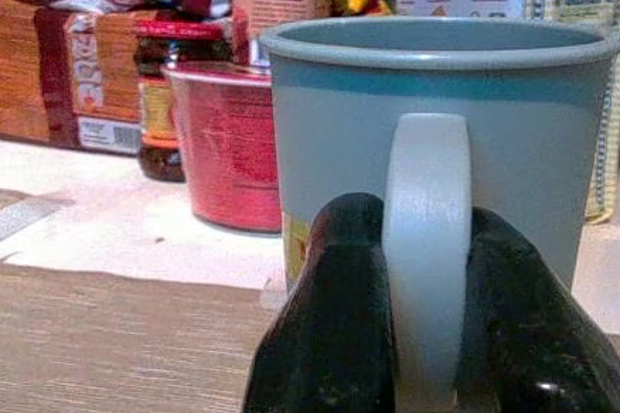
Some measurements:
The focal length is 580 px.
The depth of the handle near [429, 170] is 0.085 m.
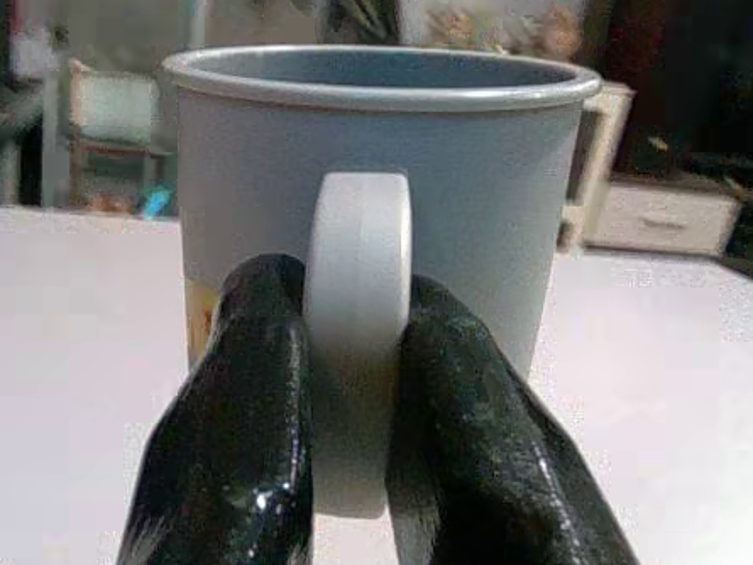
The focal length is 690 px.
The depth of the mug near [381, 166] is 0.103 m.
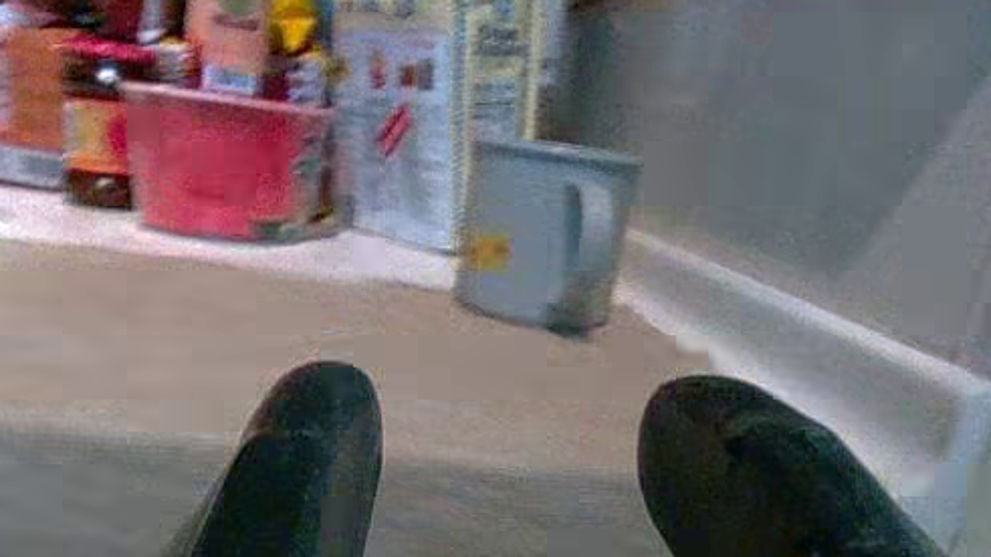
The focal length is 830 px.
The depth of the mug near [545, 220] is 0.355 m.
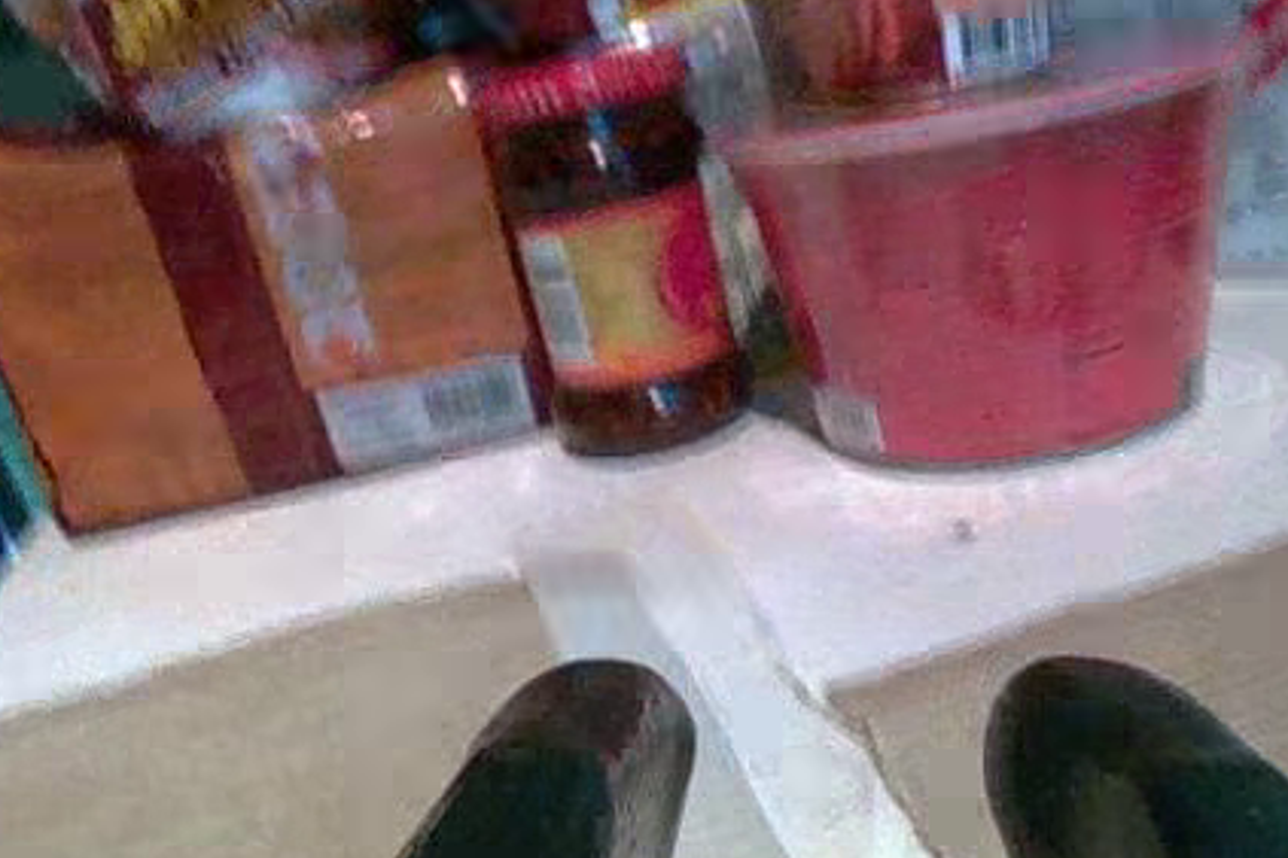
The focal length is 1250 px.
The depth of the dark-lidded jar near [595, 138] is 0.326 m.
